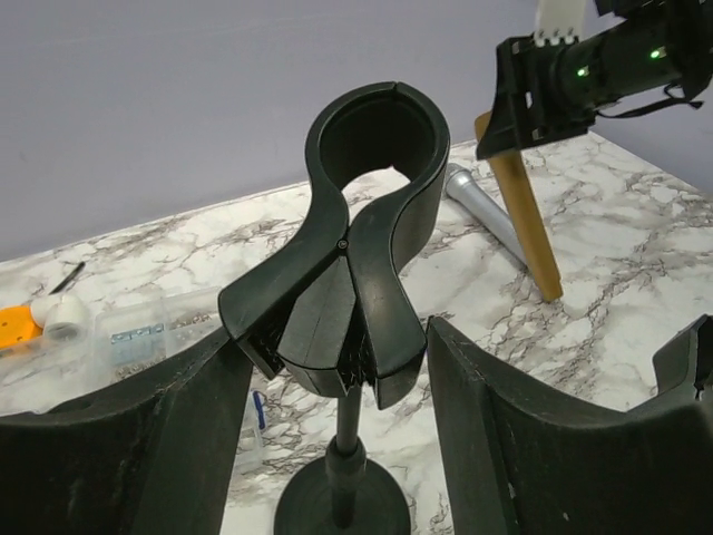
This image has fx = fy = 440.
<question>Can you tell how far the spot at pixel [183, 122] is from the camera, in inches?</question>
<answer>Close to 22.3 inches.</answer>
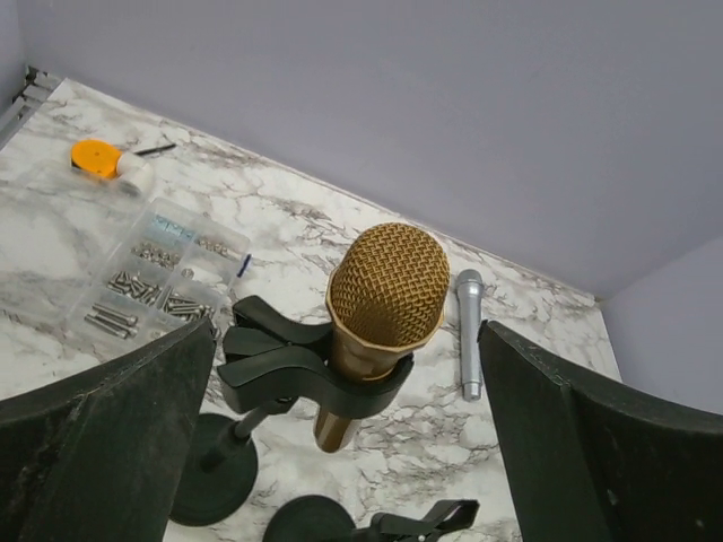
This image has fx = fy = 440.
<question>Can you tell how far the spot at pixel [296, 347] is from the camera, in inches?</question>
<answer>Close to 8.8 inches.</answer>
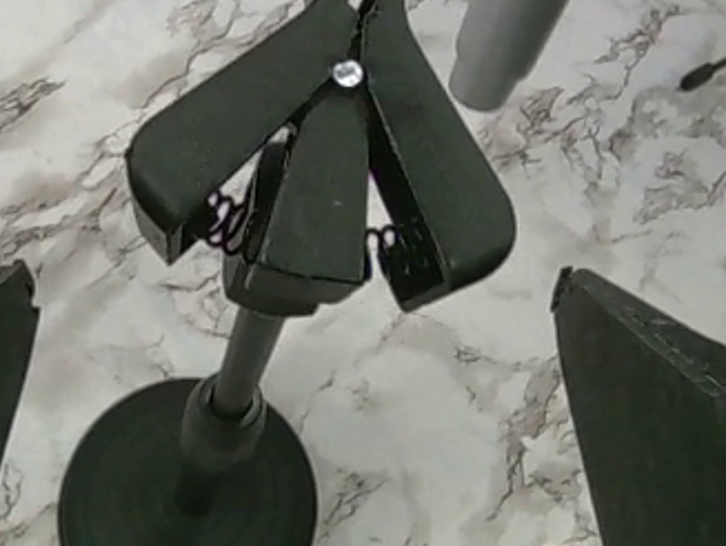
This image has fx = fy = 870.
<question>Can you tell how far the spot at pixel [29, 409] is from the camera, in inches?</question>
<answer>Close to 15.3 inches.</answer>
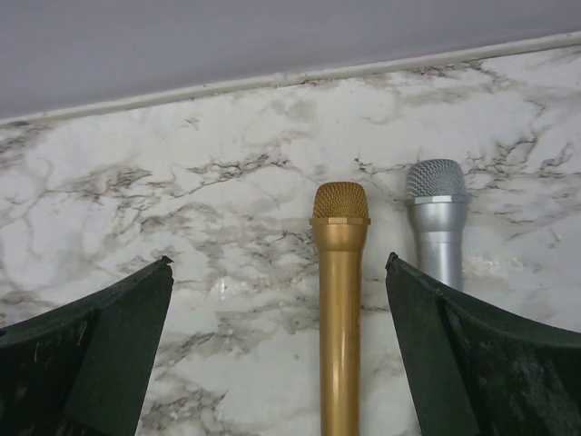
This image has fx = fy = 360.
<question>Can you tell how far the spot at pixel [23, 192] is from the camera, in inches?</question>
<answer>Close to 15.5 inches.</answer>
